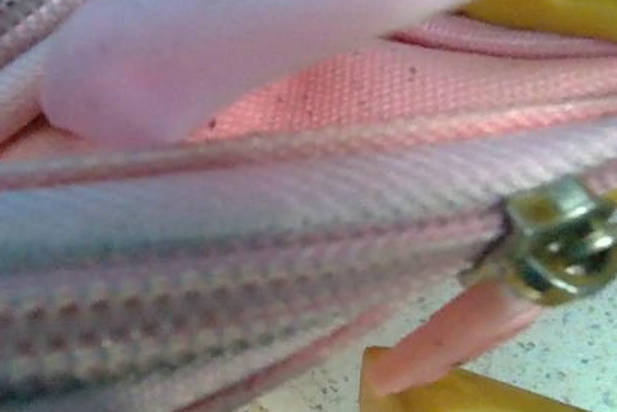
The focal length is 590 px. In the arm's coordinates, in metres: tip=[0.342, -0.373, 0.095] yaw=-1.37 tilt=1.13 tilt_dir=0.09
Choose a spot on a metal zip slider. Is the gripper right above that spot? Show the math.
Metal zip slider: pixel (555, 240)
Going straight down, the gripper lands at: (252, 379)
Gap right in the picture ≈ 0.010 m
Gap up in the picture ≈ -0.006 m (measured parallel to the ground, though from here the point appears above the landing spot)
Picture right, in the arm's axes = (cos(yaw), sin(yaw)) = (cos(-1.37), sin(-1.37)) = (0.199, -0.980)
Picture up, in the arm's axes = (-sin(yaw), cos(yaw)) = (0.980, 0.199)
Move = gap right × picture right + gap up × picture up = 0.010 × (0.199, -0.980) + (-0.006) × (0.980, 0.199) = (-0.004, -0.011) m
New position = tip + move = (0.342, -0.373) + (-0.004, -0.011) = (0.338, -0.384) m
Length of the move = √((-0.004)² + (-0.011)²) = 0.012 m
Lined up (within 0.02 m)? 0.012 < 0.02, so yes
